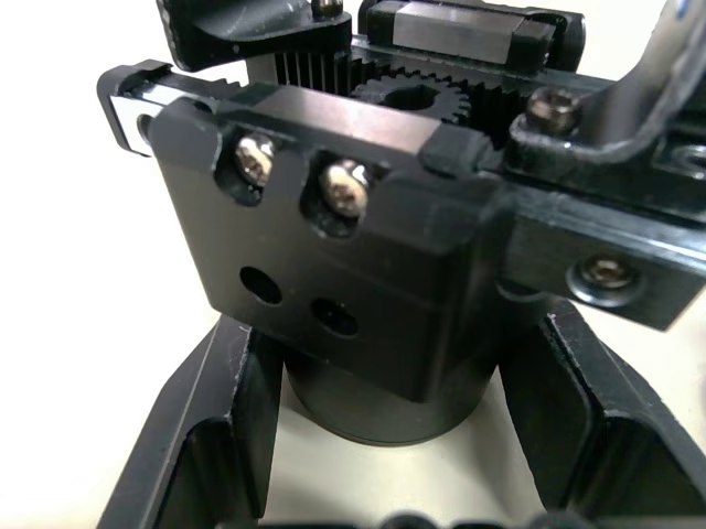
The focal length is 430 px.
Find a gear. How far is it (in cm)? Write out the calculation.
Location: (425, 96)
Edges: (366, 81), (470, 107)
Span in pixels = sqrt((470 - 366)^2 + (107 - 81)^2) = 107 px
Actual span: about 1.6 cm
Depth = focal length * actual span / span in pixels = 430 * 1.6 / 107 = 6.4 cm
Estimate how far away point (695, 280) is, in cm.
4.5
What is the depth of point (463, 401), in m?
0.076
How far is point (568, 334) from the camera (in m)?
0.065
